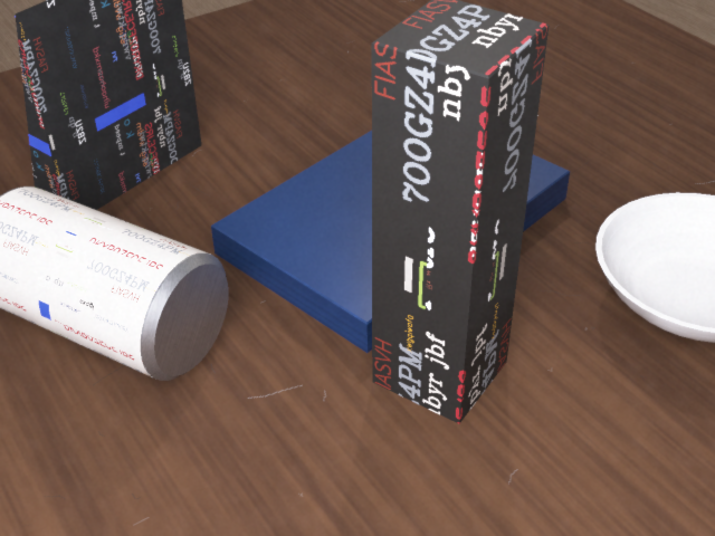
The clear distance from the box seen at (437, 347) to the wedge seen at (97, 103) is 218 mm.
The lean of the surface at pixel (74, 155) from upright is 0 degrees.
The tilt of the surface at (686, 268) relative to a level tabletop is 0 degrees.
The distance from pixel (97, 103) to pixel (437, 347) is 260 mm.
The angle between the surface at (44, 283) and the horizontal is 58 degrees.
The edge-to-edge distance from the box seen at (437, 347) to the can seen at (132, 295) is 81 mm.
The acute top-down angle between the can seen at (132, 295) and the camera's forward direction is 59 degrees.
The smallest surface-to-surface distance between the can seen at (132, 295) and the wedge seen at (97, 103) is 31 mm.
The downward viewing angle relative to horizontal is 40 degrees.
